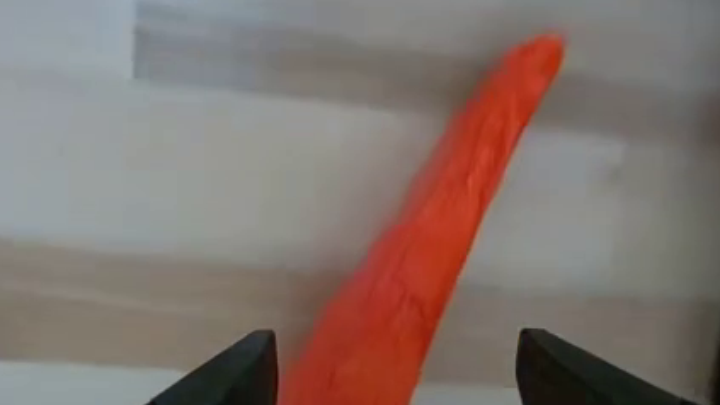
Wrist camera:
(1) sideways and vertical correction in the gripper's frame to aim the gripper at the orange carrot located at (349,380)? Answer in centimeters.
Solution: 1.0 left, 3.5 down
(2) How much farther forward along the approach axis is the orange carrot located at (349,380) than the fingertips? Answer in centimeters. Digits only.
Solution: 4.7
